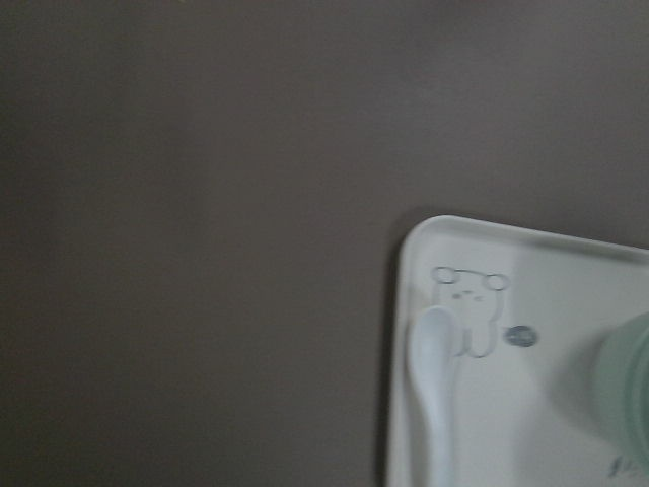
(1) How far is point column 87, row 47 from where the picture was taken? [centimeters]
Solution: 28.2 centimeters
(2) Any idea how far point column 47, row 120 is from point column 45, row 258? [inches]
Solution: 3.2 inches
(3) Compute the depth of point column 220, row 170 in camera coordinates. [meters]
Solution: 0.300 meters
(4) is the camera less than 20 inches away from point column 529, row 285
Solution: yes
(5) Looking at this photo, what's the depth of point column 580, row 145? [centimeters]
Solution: 37.3 centimeters
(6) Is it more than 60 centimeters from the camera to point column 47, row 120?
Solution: no
